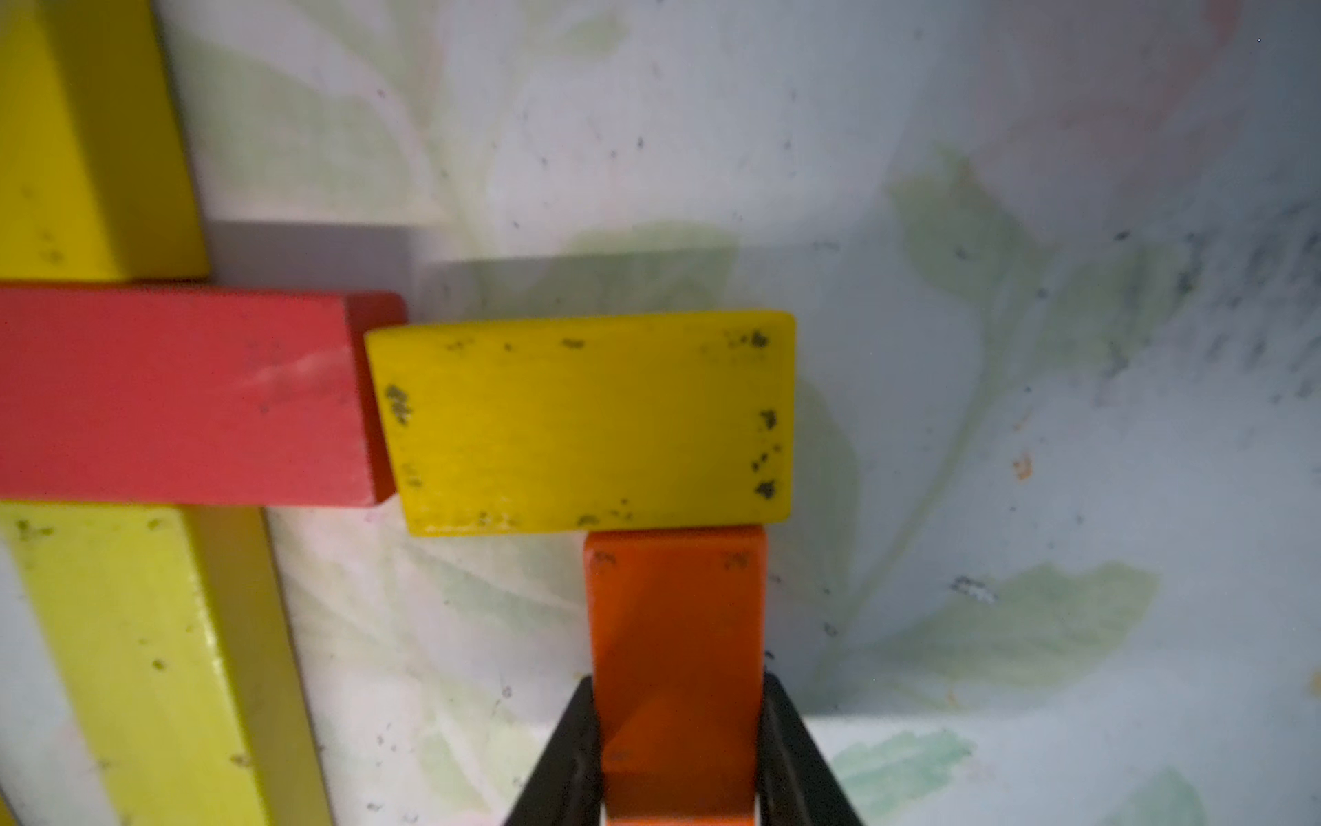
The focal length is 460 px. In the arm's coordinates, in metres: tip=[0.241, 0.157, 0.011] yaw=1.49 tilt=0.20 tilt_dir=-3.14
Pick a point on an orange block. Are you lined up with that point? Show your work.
Orange block: at (675, 608)
Going straight down, the gripper lands at: (665, 688)
Gap right in the picture ~ 0.002 m
Gap up in the picture ~ 0.029 m
Picture right, in the arm's axes = (cos(yaw), sin(yaw)) = (cos(1.49), sin(1.49)) = (0.081, 0.997)
Picture up, in the arm's axes = (-sin(yaw), cos(yaw)) = (-0.997, 0.081)
Move = gap right * picture right + gap up * picture up = 0.002 * (0.081, 0.997) + 0.029 * (-0.997, 0.081) = (-0.029, 0.004) m
Target = tip + move = (0.241, 0.157) + (-0.029, 0.004) = (0.212, 0.161) m
Length of the move = sqrt((-0.029)**2 + 0.004**2) = 0.029 m
Lined up (within 0.02 m)? 0.029 >= 0.02, so no
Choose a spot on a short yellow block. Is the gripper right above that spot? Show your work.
Short yellow block: at (586, 422)
Going straight down, the gripper lands at: (665, 688)
Gap right in the picture ~ -0.012 m
Gap up in the picture ~ 0.057 m
Picture right, in the arm's axes = (cos(yaw), sin(yaw)) = (cos(1.49), sin(1.49)) = (0.081, 0.997)
Picture up, in the arm's axes = (-sin(yaw), cos(yaw)) = (-0.997, 0.081)
Move = gap right * picture right + gap up * picture up = -0.012 * (0.081, 0.997) + 0.057 * (-0.997, 0.081) = (-0.058, -0.007) m
Target = tip + move = (0.241, 0.157) + (-0.058, -0.007) = (0.183, 0.150) m
Length of the move = sqrt((-0.058)**2 + (-0.007)**2) = 0.058 m
Lined up (within 0.02 m)? 0.058 >= 0.02, so no
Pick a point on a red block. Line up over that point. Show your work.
Red block: at (179, 393)
Going straight down, the gripper lands at: (665, 688)
Gap right in the picture ~ -0.069 m
Gap up in the picture ~ 0.061 m
Picture right, in the arm's axes = (cos(yaw), sin(yaw)) = (cos(1.49), sin(1.49)) = (0.081, 0.997)
Picture up, in the arm's axes = (-sin(yaw), cos(yaw)) = (-0.997, 0.081)
Move = gap right * picture right + gap up * picture up = -0.069 * (0.081, 0.997) + 0.061 * (-0.997, 0.081) = (-0.066, -0.064) m
Target = tip + move = (0.241, 0.157) + (-0.066, -0.064) = (0.175, 0.093) m
Length of the move = sqrt((-0.066)**2 + (-0.064)**2) = 0.092 m
Lined up before the move (within 0.02 m)? 0.092 >= 0.02, so no
